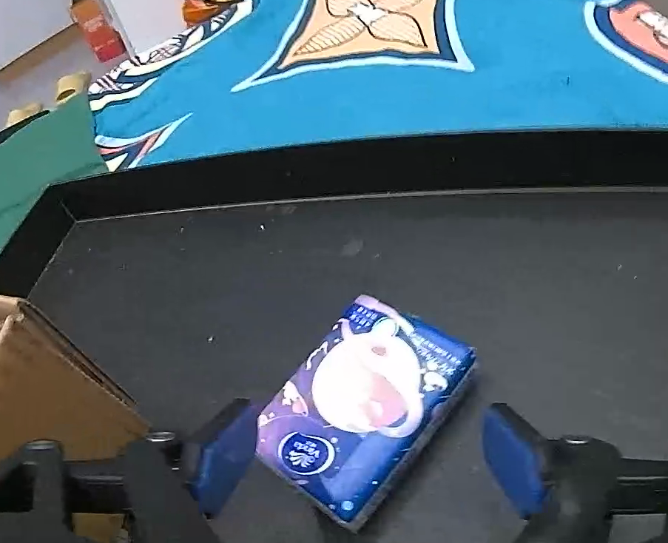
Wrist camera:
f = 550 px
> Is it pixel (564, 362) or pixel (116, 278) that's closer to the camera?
pixel (564, 362)
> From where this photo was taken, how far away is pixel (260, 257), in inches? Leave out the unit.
10.5
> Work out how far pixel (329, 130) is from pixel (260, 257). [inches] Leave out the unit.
4.3
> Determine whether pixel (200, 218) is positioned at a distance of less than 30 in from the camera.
yes
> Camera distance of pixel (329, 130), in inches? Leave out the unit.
13.1
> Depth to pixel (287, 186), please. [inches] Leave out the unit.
11.0
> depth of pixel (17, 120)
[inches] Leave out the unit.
65.0
